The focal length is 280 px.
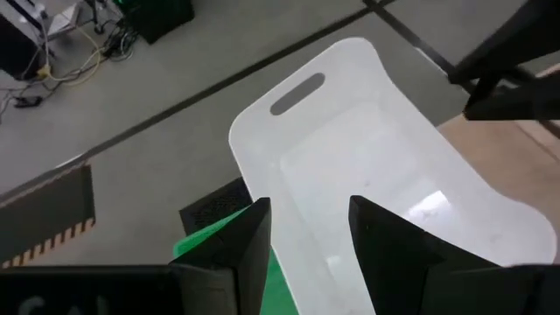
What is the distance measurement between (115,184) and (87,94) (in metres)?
0.99

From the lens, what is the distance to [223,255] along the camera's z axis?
0.214 ft

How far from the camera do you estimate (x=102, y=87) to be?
220.7 centimetres

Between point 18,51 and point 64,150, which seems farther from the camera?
point 18,51

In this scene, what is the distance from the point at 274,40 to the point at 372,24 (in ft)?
2.16

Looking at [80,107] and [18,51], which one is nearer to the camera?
[80,107]

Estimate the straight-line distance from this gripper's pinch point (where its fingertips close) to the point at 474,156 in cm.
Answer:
29.7

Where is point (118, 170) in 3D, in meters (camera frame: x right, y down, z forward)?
(-1.017, 0.061, 1.745)

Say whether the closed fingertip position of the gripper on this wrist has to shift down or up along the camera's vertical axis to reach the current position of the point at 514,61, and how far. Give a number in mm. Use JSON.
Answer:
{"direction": "up", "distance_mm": 85}

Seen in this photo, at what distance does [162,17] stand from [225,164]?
1.48 m

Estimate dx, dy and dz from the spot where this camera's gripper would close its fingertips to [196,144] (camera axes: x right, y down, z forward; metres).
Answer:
(-0.525, -0.112, 1.583)

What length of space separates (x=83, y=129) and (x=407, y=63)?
87.30 inches

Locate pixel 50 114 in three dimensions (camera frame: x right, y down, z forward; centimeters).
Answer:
(-183.1, -36.4, 220.8)

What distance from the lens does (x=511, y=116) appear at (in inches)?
6.95

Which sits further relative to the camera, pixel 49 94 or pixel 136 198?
pixel 49 94

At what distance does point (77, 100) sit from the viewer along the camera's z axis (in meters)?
2.21

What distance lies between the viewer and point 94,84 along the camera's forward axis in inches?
89.06

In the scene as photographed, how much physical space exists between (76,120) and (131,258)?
1288 millimetres

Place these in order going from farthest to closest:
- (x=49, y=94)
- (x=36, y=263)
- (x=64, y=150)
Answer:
(x=49, y=94)
(x=64, y=150)
(x=36, y=263)

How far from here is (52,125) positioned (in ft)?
7.01

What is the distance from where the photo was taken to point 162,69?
83.52 inches

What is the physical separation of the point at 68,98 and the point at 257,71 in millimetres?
1606

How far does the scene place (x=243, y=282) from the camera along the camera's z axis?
0.224 ft

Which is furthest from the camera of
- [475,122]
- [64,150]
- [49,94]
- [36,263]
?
[49,94]

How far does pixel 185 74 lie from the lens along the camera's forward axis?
2.03 meters

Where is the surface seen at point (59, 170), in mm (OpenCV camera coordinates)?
(-1499, 66, 1886)

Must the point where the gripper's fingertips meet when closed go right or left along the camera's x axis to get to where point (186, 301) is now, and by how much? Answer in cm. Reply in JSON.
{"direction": "left", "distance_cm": 2.3}
